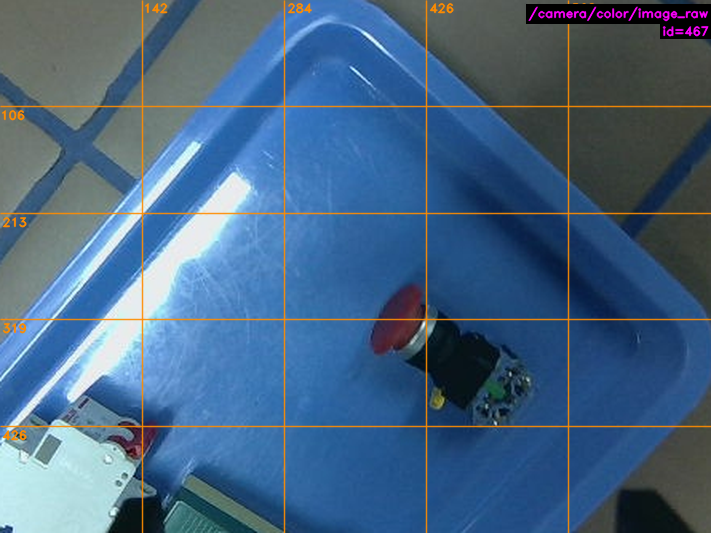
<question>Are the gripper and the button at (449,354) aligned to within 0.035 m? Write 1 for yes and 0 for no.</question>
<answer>0</answer>
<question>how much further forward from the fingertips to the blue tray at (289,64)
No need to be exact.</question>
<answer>0.20 m</answer>
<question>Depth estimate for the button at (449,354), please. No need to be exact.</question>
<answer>0.35 m</answer>
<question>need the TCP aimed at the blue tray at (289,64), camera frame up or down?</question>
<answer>up</answer>
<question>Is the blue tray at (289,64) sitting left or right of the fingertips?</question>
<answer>left</answer>
